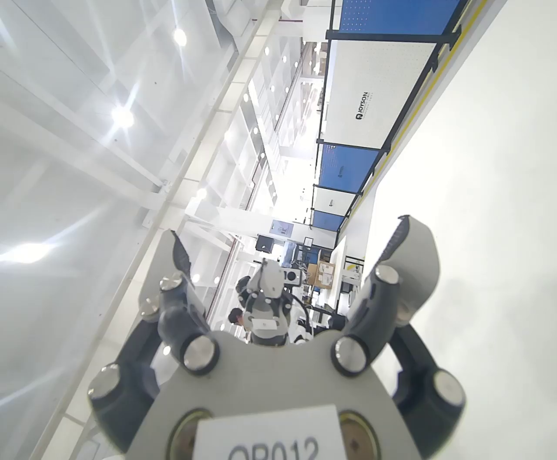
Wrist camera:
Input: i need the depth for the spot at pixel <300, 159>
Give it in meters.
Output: Estimated at 5.059 meters.
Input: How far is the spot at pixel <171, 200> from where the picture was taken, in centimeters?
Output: Depth: 343.4 centimeters.
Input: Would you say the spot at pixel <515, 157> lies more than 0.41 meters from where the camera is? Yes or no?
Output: No
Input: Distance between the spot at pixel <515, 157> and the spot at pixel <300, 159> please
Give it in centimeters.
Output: It comes to 506.4 centimeters.
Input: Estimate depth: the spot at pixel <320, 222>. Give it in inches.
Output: It's 165.9 inches away.
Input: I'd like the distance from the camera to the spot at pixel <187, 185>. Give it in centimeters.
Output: 347.2 centimeters, roughly.
